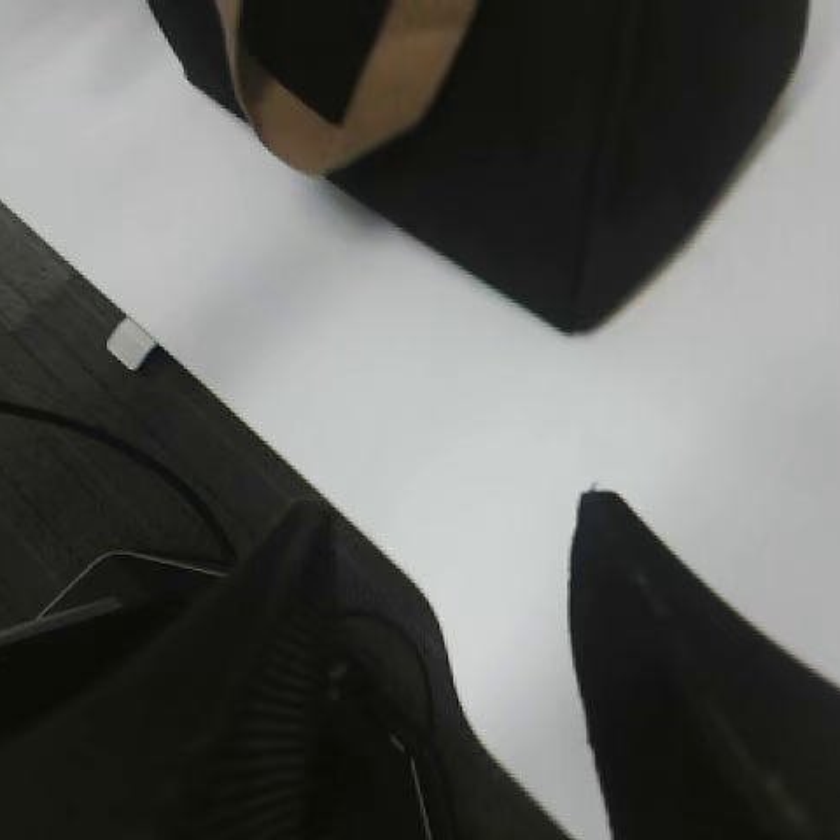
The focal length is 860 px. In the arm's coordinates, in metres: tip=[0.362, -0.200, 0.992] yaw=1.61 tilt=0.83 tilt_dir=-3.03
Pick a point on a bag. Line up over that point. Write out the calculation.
Bag: at (599, 142)
Where the gripper would land: (494, 685)
Error right in the picture: about 0.041 m
Error up in the picture: about 0.153 m
Picture right, in the arm's axes = (cos(yaw), sin(yaw)) = (cos(1.61), sin(1.61)) = (-0.039, 0.999)
Picture up, in the arm's axes = (-sin(yaw), cos(yaw)) = (-0.999, -0.039)
Move = error right * picture right + error up * picture up = 0.041 * (-0.039, 0.999) + 0.153 * (-0.999, -0.039) = (-0.154, 0.035) m
New position = tip + move = (0.362, -0.200) + (-0.154, 0.035) = (0.208, -0.165) m
Distance to move = sqrt((-0.154)^2 + 0.035^2) = 0.158 m
Lined up to begin with (within 0.02 m)? 0.158 >= 0.02, so no
